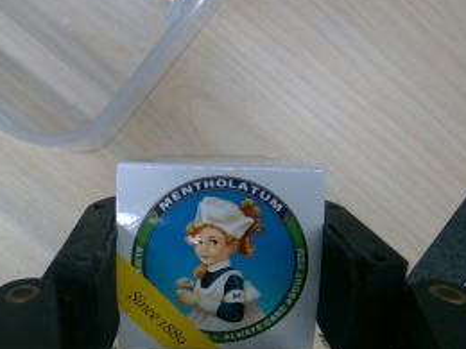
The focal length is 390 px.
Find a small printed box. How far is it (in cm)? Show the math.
Position in the image: (219, 215)
Edges: (119, 257), (319, 257)
Size in pixels = 319 - 119 = 200 px
Actual size: about 4.5 cm
Depth = focal length * actual size / size in pixels = 390 * 4.5 / 200 = 8.8 cm
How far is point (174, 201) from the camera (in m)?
0.08
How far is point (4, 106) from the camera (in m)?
0.26
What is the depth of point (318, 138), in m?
0.29
